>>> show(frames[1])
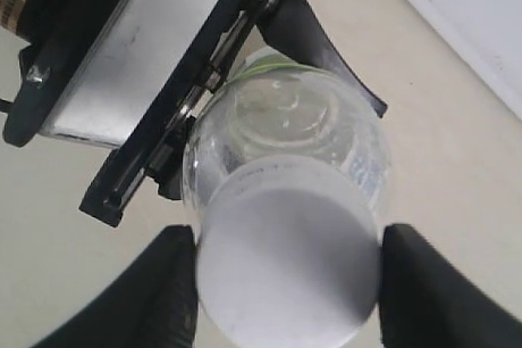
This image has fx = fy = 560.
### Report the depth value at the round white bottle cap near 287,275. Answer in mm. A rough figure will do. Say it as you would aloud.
one hundred eleven millimetres

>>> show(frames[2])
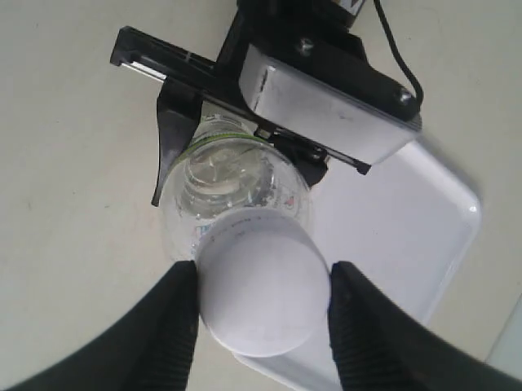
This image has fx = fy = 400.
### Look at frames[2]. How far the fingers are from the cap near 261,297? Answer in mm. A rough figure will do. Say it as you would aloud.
twenty-five millimetres

